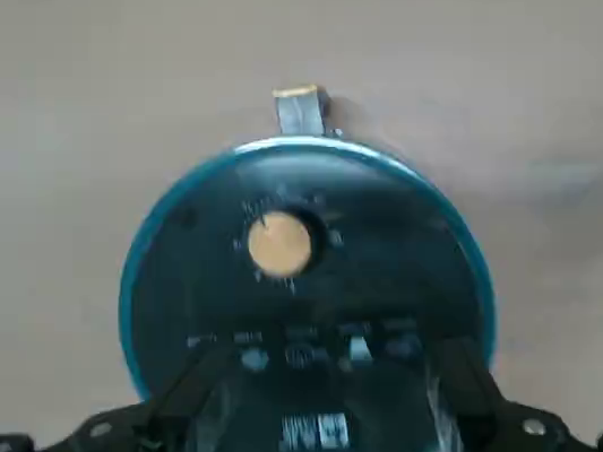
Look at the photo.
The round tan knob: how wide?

approximately 3.0 cm

